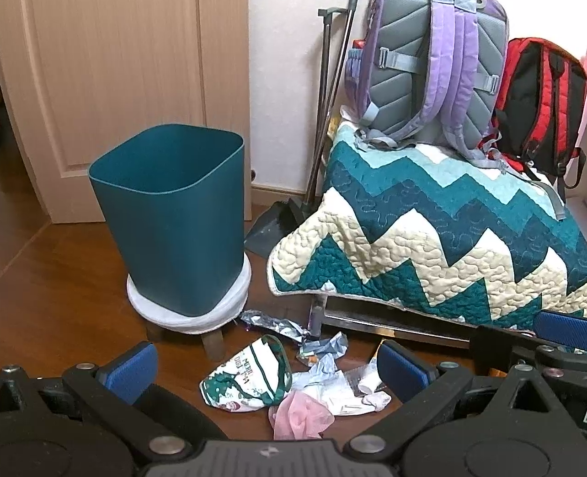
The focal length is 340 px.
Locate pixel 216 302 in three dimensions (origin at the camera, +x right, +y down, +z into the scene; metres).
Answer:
(-0.148, 0.125, 0.649)

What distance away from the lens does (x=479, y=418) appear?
6.1 cm

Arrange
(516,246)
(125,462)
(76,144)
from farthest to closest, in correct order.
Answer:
1. (76,144)
2. (516,246)
3. (125,462)

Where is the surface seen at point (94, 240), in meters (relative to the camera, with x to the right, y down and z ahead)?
(-0.656, -0.003, 1.006)

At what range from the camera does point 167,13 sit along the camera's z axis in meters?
0.682

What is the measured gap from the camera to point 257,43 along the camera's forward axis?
835 mm

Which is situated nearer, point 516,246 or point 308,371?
point 516,246

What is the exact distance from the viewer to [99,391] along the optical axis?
0.072m

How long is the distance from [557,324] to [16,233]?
4.958 feet

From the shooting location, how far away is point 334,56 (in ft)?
2.573

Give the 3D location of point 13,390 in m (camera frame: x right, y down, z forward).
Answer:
(-0.078, 0.041, 0.064)

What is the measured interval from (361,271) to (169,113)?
66.7 cm

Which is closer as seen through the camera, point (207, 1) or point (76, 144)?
point (207, 1)

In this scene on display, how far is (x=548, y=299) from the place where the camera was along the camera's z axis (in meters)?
0.527

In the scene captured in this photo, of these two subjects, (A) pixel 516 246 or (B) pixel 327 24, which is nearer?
(A) pixel 516 246

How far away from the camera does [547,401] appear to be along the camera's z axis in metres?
0.065

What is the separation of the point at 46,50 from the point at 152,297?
786 mm

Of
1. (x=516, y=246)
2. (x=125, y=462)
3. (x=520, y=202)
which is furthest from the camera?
(x=520, y=202)

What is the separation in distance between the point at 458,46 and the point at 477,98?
14.0cm

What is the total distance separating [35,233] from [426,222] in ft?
4.204

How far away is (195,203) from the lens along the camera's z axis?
1.507 ft

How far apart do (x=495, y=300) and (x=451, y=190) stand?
0.746 feet

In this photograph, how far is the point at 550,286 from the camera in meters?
0.512
